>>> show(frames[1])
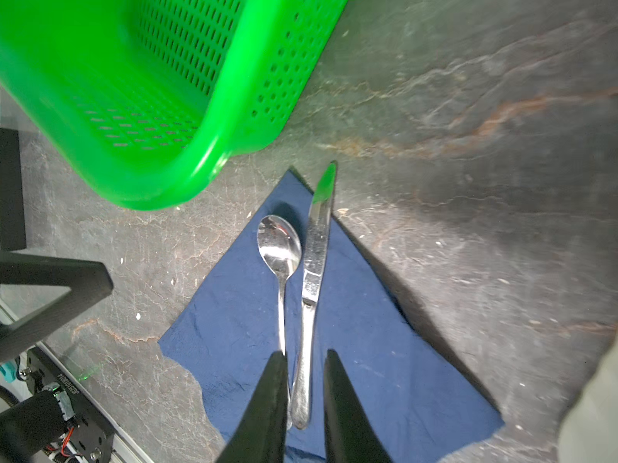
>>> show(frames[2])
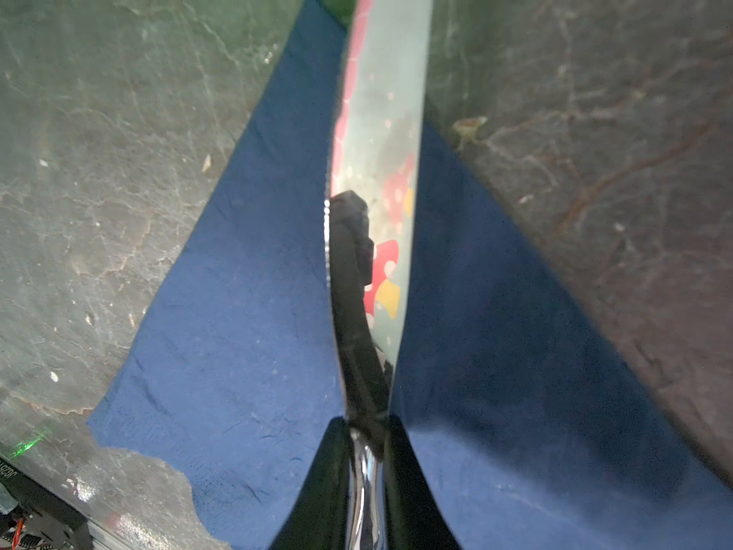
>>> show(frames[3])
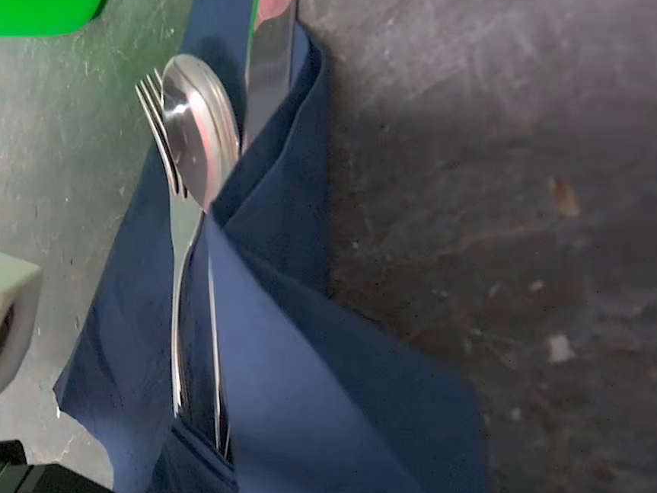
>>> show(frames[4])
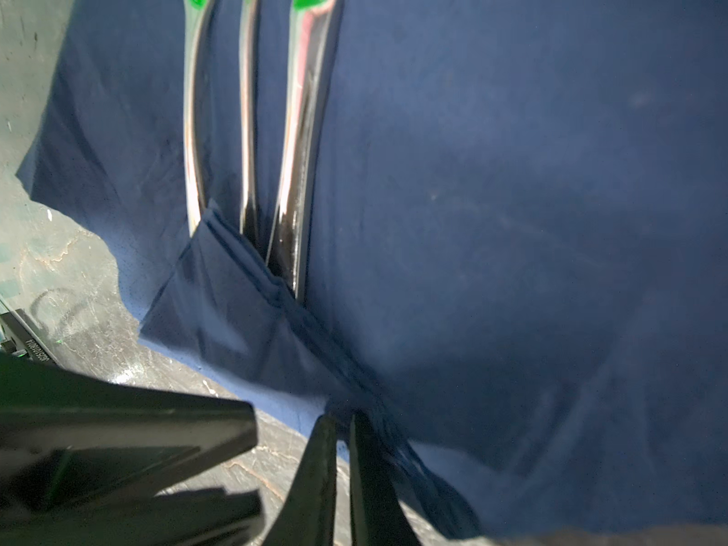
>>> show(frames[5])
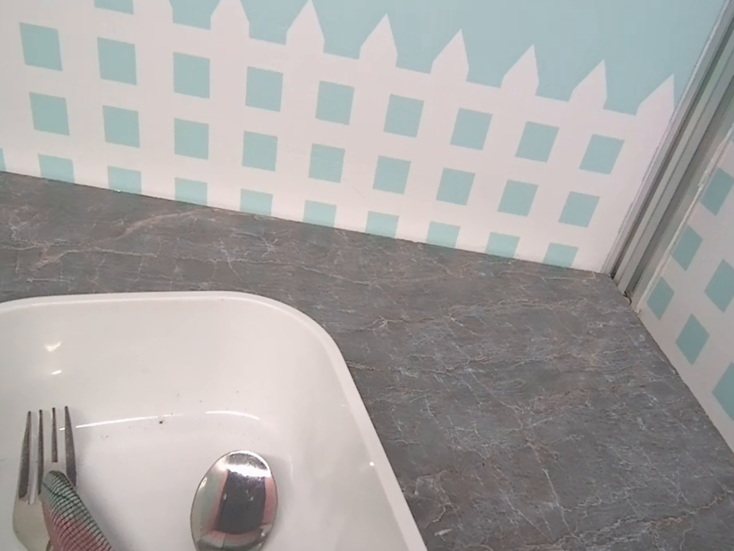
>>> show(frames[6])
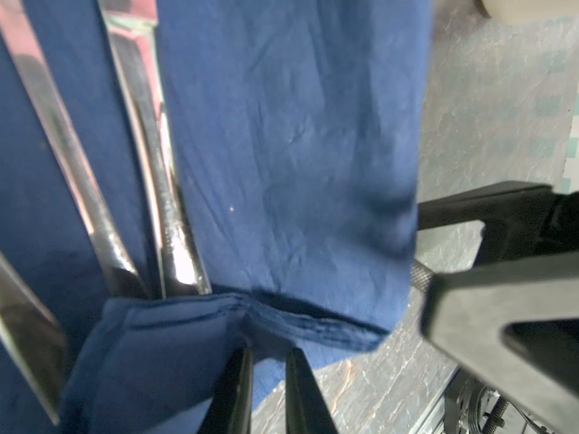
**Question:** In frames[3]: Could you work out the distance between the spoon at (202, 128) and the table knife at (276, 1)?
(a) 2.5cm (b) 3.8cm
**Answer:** b

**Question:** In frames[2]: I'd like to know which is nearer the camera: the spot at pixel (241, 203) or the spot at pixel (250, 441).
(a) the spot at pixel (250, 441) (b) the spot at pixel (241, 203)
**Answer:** b

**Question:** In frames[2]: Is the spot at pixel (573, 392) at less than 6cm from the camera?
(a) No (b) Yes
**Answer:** a

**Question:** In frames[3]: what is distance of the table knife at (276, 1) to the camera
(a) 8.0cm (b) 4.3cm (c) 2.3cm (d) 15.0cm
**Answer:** d

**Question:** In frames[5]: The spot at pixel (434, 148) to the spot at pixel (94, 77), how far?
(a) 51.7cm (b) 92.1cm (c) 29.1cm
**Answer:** c

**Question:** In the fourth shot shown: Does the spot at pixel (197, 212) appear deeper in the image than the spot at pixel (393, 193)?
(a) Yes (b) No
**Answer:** a

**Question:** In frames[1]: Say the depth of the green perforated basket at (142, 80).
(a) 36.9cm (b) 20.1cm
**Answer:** b

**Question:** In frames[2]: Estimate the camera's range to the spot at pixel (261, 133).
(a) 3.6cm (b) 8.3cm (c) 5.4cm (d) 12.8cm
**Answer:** b

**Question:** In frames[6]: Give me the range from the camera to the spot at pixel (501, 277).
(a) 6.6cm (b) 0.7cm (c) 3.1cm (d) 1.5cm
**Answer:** a

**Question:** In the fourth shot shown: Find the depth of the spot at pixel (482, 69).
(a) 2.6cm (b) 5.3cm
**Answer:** b

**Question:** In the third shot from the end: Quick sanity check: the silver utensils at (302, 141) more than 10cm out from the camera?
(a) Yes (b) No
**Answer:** b

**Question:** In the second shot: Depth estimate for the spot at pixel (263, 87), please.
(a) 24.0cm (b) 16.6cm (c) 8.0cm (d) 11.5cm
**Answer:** c

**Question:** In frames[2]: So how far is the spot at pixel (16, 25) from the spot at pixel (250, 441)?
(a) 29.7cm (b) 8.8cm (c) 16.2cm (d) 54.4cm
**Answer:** c

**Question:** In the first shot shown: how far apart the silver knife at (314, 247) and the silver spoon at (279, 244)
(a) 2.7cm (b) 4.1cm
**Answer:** a

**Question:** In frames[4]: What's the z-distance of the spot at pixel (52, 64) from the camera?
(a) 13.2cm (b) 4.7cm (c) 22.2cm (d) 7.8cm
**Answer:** a

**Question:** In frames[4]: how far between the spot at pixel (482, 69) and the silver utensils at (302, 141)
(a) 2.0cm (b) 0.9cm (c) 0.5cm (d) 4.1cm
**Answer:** d

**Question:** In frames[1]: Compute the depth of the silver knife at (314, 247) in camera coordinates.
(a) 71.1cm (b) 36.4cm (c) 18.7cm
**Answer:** c

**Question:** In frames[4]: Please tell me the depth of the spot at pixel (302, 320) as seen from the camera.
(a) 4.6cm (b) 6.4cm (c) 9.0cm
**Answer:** c

